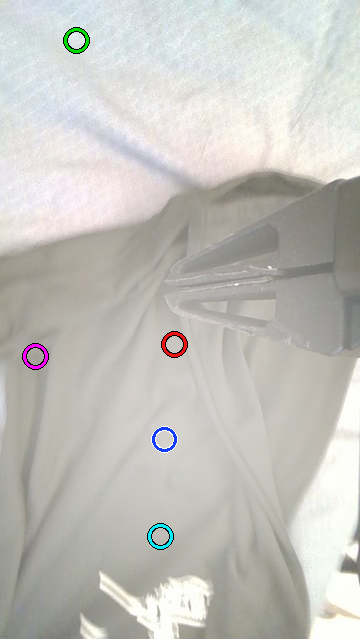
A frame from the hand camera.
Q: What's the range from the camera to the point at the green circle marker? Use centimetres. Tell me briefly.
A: 20.4 cm, roughly.
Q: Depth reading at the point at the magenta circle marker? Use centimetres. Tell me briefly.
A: 21.5 cm from the camera.
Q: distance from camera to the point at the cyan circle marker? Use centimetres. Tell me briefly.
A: It's about 24.0 cm away.
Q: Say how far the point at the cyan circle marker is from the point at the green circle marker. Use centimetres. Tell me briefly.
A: roughly 35.1 cm
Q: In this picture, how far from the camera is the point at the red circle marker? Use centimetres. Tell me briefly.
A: 23.5 cm, roughly.
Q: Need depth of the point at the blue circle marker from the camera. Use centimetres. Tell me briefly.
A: 23.3 cm or so.
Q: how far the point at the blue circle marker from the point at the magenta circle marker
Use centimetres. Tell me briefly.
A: I'd say 10.8 cm.
